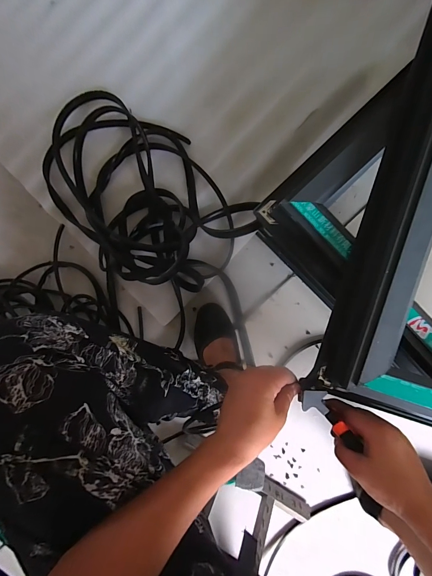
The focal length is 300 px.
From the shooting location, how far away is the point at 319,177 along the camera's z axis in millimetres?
404

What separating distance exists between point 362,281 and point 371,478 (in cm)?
23.1

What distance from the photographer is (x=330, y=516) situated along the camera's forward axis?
975 mm

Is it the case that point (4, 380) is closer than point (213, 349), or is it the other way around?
point (4, 380)

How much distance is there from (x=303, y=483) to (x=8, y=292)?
0.81 meters

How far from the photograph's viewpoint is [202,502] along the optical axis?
305 mm

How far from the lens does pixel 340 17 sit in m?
0.64

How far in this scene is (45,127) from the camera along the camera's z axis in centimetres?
66.0

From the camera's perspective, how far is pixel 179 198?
0.66 metres

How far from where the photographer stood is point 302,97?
0.65m

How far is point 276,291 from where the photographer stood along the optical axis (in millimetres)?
673

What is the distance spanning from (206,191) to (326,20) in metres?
0.44

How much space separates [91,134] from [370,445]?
0.77 m

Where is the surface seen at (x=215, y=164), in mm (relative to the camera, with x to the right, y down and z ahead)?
(-2, -278, 667)

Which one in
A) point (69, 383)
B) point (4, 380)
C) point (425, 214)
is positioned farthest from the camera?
point (425, 214)

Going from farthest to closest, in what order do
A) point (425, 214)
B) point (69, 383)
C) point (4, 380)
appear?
point (425, 214) → point (69, 383) → point (4, 380)

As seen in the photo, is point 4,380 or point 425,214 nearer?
point 4,380

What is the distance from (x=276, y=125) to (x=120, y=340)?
577 mm

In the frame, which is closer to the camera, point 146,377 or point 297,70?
point 146,377

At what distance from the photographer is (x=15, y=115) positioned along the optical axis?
0.66m

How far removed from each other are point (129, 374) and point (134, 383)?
1.4 cm

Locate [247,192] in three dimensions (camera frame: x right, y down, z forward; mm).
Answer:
(70, -214, 662)

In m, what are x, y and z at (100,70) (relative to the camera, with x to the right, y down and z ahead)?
(-0.262, -0.495, 0.674)
